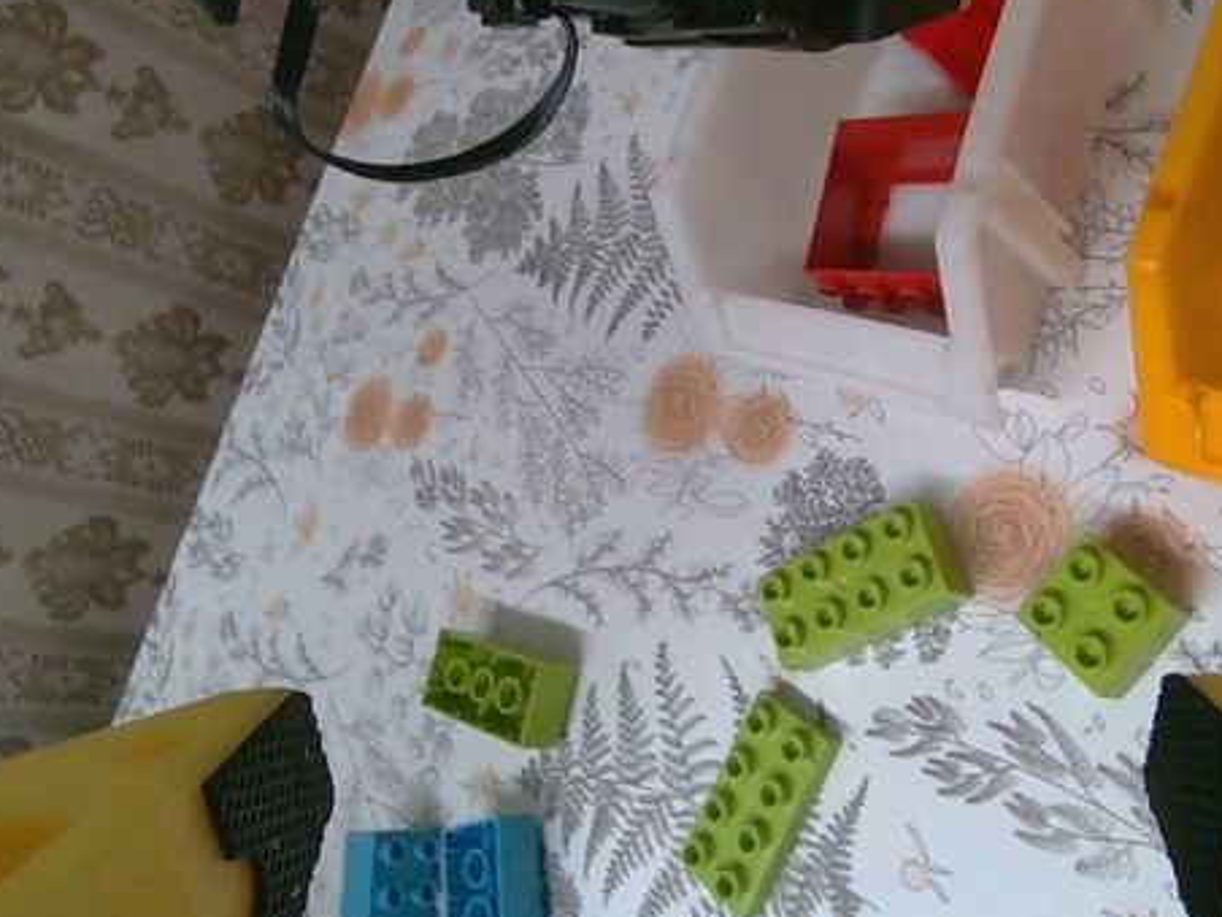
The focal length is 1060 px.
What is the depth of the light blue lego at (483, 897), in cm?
40.4
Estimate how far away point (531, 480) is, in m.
0.466
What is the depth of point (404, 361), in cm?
55.1
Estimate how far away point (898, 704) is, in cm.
33.2
